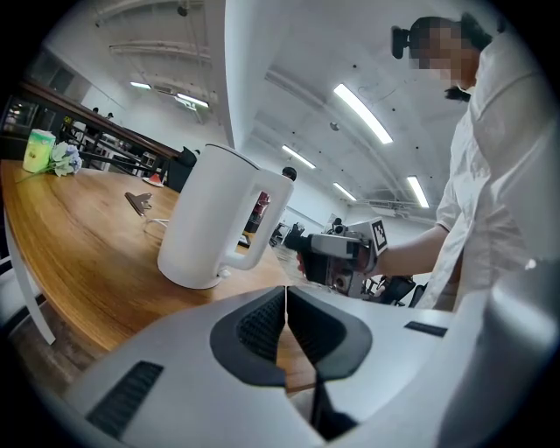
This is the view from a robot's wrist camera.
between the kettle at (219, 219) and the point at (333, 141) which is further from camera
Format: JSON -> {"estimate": "point at (333, 141)"}
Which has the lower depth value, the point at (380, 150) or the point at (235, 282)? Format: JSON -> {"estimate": "point at (235, 282)"}
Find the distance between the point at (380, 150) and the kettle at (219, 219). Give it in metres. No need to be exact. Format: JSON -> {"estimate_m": 3.9}
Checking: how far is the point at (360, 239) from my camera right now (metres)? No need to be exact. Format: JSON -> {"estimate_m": 0.2}
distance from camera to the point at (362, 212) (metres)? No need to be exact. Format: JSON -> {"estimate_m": 5.2}
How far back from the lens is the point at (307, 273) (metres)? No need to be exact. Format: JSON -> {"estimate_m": 0.2}
